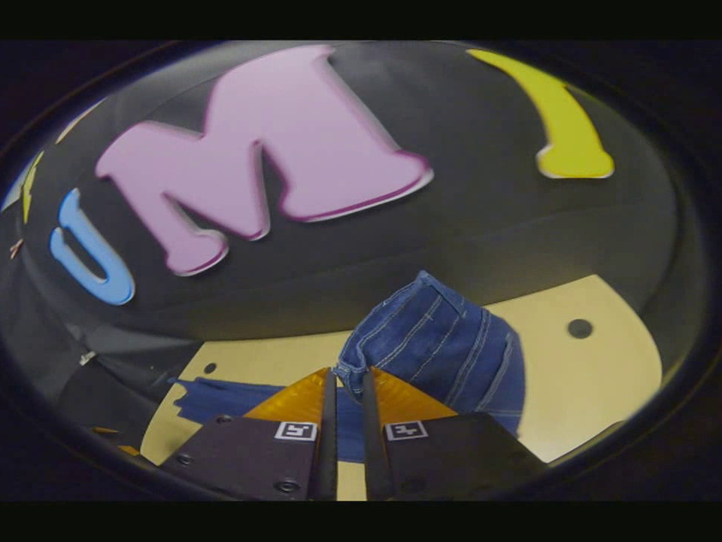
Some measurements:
Input: How much distance separates the camera from pixel x=460, y=216, in metres? Leave out the unit.
Output: 0.250
Input: At what distance from the camera does pixel x=316, y=407 appear, in metres? Leave out the unit.
Output: 0.088
Input: How much is the distance from pixel x=423, y=416 to pixel x=316, y=407, in metres? Leave out the unit.
Output: 0.051
Input: Distance of pixel x=453, y=246 from the lens, in metres? Leave out the unit.
Output: 0.286
Input: Given pixel x=434, y=243 and pixel x=262, y=418, return the one farther from the camera.
Output: pixel x=434, y=243
Input: camera to pixel x=423, y=416 distance pls
Use metres. Leave out the unit.
Output: 0.079
Input: Looking at this photo, what's the depth of pixel x=367, y=408, in metres? Leave out the unit.
Output: 0.090
Input: Now find how far pixel x=262, y=418 is from pixel x=434, y=243. Use metres. Leave out the unit.
Output: 0.277
